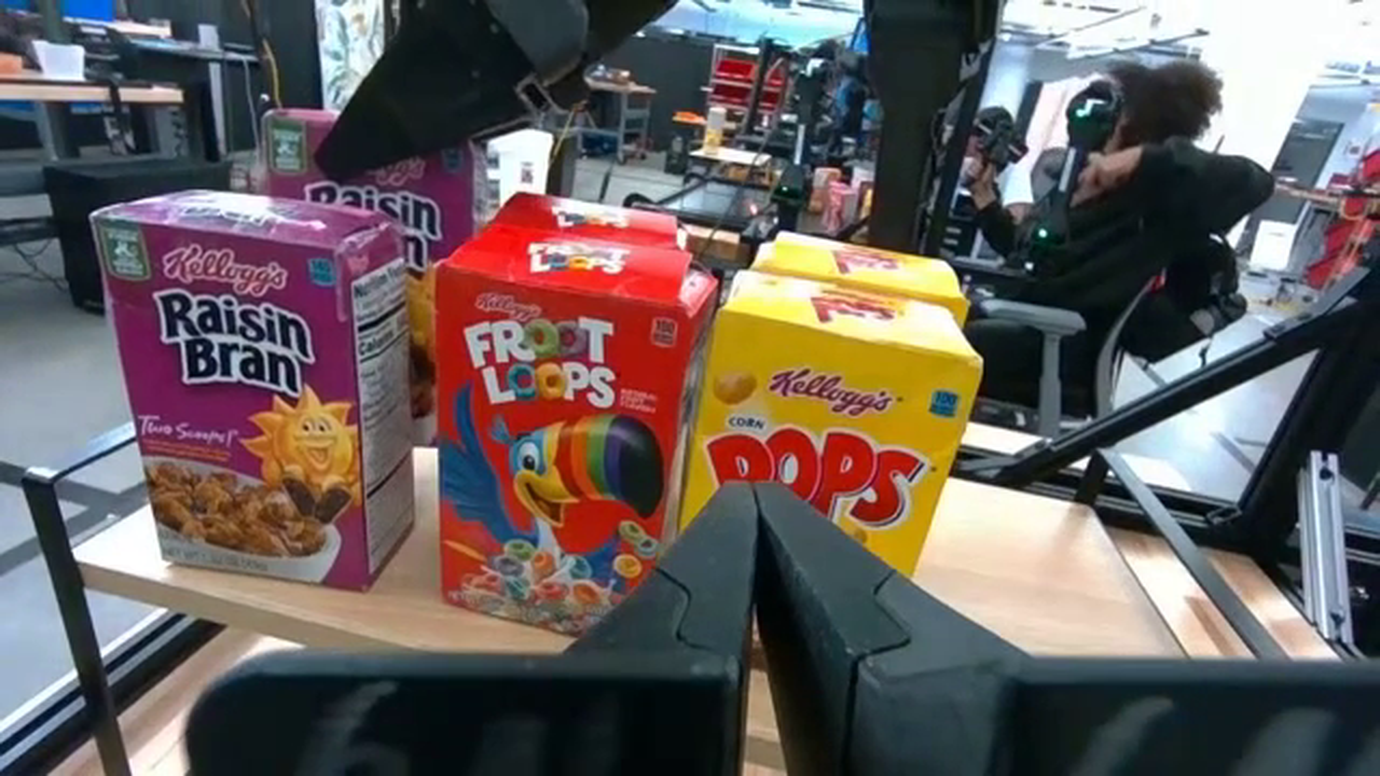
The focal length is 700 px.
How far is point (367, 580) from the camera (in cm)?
23.4
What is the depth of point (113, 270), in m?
0.200
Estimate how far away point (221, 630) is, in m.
0.399
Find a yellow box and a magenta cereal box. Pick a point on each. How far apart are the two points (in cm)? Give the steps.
Yellow box: pixel (846, 367), depth ≈ 19.1 cm
Magenta cereal box: pixel (419, 190), depth ≈ 25.0 cm
Gap in the image plane ≈ 15.5 cm
Depth gap = 25.0 - 19.1 = 5.9 cm
Straight-line distance = √(gap in the image plane² + depth gap²) = √(15.5² + 5.9²) = 16.6 cm
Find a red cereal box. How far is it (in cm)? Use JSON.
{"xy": [576, 218], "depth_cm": 24.6}
